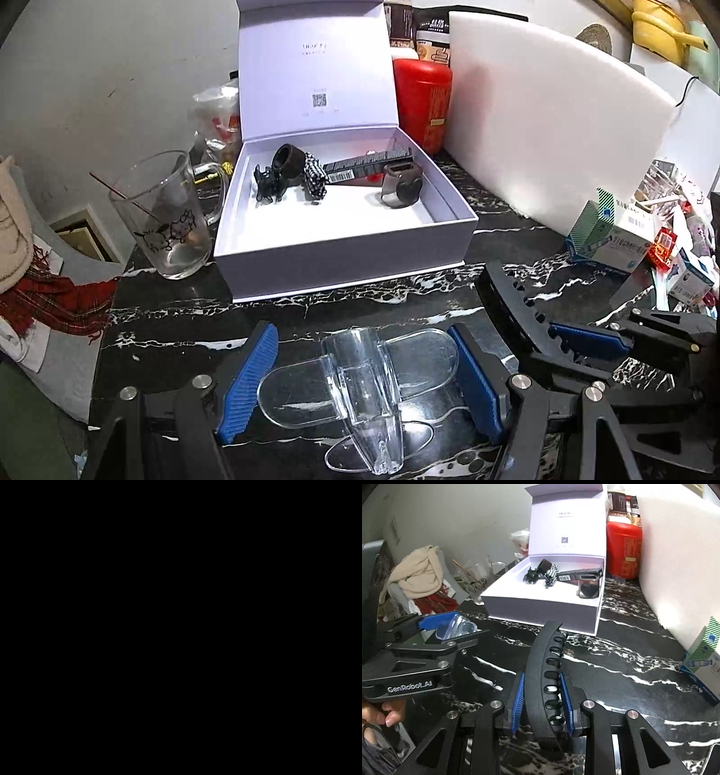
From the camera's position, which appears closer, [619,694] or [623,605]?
[619,694]

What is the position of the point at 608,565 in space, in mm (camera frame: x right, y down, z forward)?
(185, -181, 354)

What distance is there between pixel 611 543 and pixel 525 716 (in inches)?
16.15

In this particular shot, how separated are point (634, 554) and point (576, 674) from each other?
0.33 m

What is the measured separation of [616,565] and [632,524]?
0.18 m

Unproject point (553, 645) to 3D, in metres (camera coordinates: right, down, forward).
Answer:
(0.011, 0.014, 0.130)

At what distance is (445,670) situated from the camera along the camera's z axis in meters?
0.07

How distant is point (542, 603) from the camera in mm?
226

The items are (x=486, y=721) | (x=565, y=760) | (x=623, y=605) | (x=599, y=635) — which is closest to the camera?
(x=486, y=721)

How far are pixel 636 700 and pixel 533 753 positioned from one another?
14.2 centimetres

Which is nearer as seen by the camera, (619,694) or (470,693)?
(619,694)

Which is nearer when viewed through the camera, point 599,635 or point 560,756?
point 560,756

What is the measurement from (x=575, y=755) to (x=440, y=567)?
1.07 m

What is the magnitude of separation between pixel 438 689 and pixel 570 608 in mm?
190

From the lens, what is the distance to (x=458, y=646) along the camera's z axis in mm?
104

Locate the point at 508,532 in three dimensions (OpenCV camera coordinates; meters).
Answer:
(-0.164, -0.483, 0.611)

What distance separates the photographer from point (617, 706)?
0.15 meters

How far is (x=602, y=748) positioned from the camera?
42 millimetres

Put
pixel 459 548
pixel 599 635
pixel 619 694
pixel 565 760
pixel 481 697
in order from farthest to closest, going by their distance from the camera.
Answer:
1. pixel 459 548
2. pixel 599 635
3. pixel 481 697
4. pixel 619 694
5. pixel 565 760

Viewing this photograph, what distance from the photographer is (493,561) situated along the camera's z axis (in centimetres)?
78.0

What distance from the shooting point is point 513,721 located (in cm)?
6.6

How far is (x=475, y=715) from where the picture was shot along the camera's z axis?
0.07 m

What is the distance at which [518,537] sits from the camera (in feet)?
1.31
